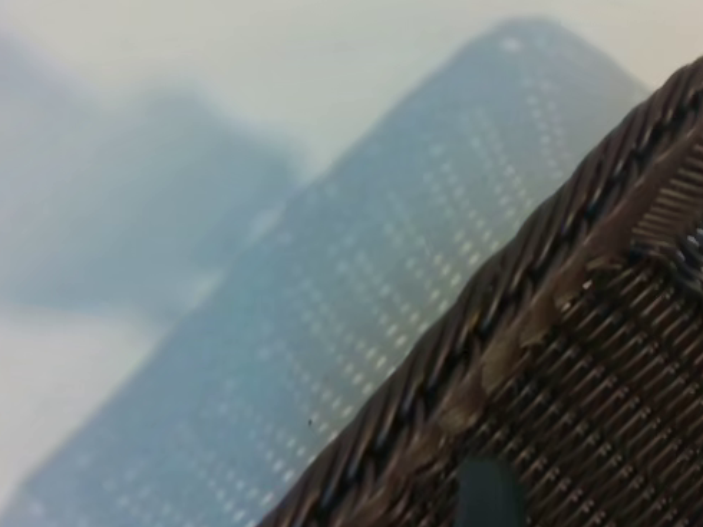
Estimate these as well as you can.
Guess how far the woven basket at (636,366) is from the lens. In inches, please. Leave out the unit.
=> 10.5
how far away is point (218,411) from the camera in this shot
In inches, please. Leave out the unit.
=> 10.6
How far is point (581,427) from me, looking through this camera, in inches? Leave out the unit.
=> 10.3
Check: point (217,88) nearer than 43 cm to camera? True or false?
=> true
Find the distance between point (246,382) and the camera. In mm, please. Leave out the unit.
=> 271
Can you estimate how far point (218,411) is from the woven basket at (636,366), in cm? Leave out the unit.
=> 15.1
